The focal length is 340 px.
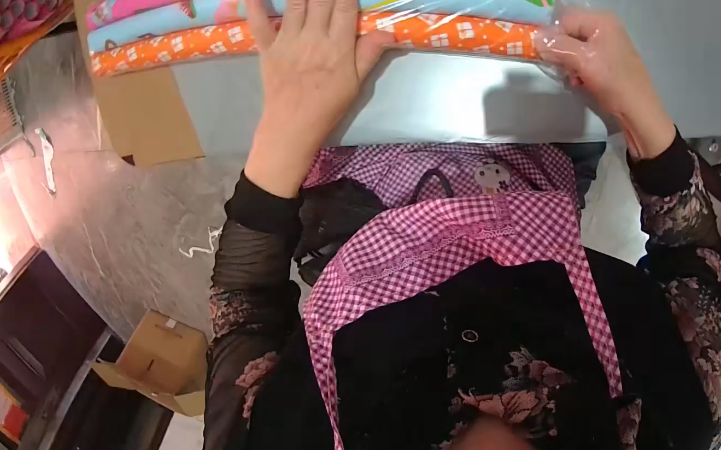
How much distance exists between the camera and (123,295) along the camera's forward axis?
148.3cm

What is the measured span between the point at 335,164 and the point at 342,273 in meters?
0.168

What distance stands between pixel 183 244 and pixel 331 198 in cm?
104.4

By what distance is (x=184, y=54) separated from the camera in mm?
256

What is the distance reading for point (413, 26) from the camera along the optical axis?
230mm

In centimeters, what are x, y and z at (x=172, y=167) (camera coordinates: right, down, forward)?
(-61.9, -17.3, 97.3)

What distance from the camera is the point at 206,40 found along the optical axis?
24.6 centimetres

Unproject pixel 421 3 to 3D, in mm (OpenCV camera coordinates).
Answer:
(47, -171, 218)

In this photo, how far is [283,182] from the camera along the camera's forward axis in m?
0.290

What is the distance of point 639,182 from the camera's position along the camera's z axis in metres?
0.237

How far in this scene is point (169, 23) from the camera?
23.2cm

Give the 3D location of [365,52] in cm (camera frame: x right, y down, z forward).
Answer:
(0.3, -13.3, 23.7)

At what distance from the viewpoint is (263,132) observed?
27.2 cm

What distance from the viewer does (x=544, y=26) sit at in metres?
0.209
